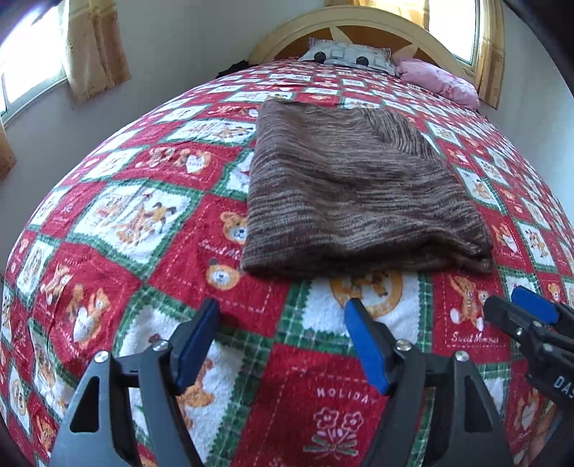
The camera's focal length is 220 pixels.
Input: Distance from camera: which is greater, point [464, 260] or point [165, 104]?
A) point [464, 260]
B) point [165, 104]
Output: B
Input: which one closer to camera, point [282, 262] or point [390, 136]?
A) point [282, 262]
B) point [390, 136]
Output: A
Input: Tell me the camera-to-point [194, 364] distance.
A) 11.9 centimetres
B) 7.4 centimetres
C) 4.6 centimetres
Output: B
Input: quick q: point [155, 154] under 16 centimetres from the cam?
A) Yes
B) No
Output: B
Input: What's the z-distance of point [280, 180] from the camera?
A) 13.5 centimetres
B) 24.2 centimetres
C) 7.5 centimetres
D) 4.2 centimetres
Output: A
